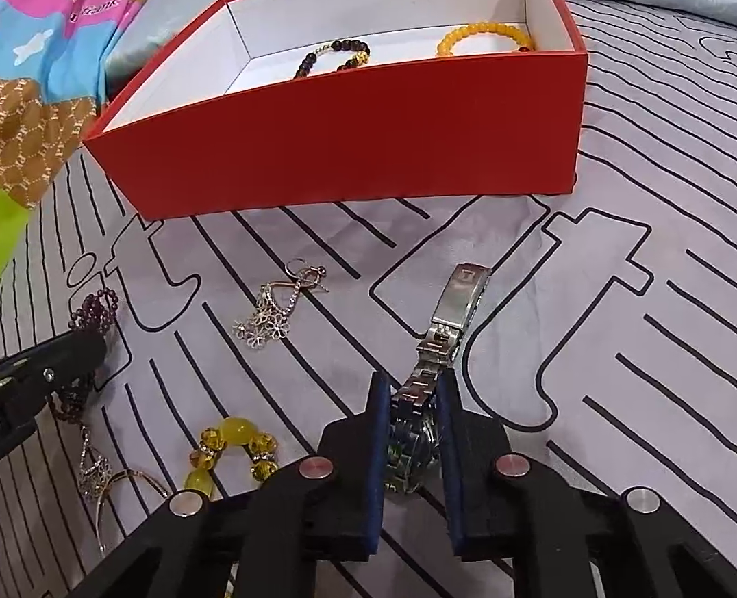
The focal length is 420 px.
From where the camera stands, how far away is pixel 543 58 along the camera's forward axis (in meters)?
0.108

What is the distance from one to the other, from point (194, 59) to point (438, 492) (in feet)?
0.967

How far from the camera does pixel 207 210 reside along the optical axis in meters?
0.207

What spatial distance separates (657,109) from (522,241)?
122 millimetres

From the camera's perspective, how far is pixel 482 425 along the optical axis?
87mm

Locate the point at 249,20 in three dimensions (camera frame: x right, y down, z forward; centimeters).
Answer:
(-10.0, -21.7, 27.3)

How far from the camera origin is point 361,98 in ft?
0.442

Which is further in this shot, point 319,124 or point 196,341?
point 196,341

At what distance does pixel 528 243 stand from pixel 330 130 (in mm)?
86

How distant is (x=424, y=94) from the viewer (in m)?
0.129

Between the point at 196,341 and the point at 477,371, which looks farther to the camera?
the point at 196,341

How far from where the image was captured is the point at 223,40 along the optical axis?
0.269m

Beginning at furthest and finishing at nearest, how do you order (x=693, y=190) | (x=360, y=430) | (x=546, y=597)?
(x=693, y=190), (x=360, y=430), (x=546, y=597)

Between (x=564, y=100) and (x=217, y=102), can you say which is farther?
(x=217, y=102)

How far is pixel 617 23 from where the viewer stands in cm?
22.0

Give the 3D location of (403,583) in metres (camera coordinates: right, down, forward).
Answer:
(0.008, 0.087, 0.108)

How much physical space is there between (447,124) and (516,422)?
0.104 meters

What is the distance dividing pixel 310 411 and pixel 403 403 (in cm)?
3.6

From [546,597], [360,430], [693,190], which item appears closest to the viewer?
[546,597]

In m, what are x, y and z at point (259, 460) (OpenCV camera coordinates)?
(-0.038, 0.055, 0.134)

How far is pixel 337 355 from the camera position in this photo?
0.151 m

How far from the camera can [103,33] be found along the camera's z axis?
383mm

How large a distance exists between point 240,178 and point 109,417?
0.126 metres
